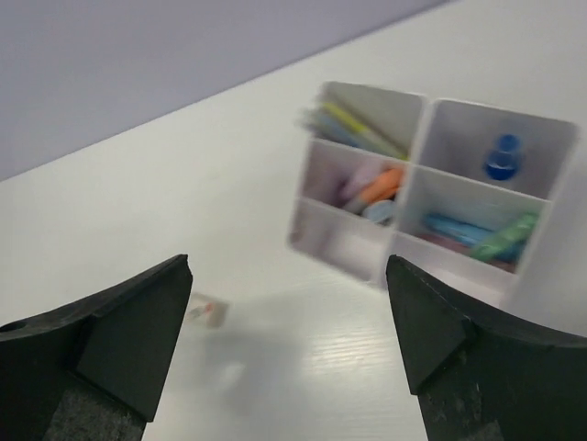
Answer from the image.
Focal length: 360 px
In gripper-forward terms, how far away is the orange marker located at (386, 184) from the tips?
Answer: 129 mm
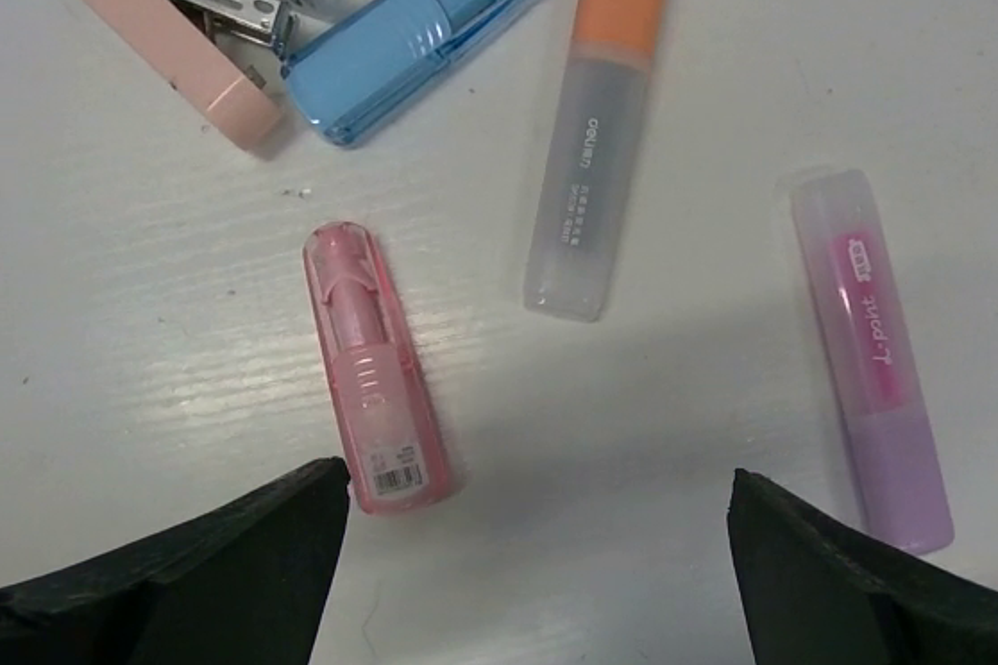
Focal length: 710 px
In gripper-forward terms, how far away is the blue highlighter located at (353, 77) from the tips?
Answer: 109 mm
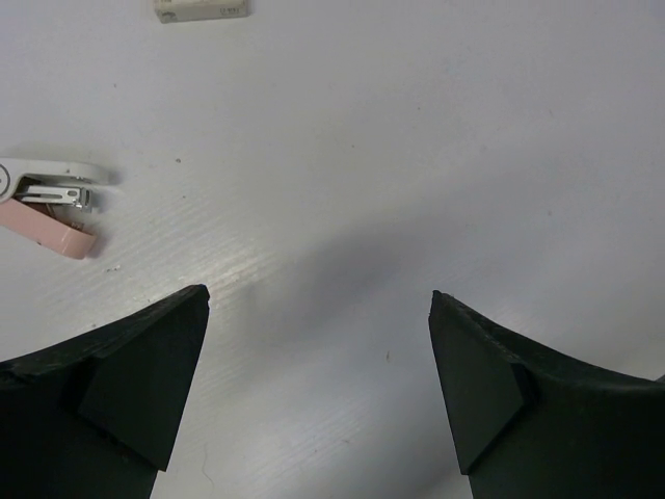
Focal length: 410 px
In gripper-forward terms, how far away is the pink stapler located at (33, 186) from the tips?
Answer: 85 mm
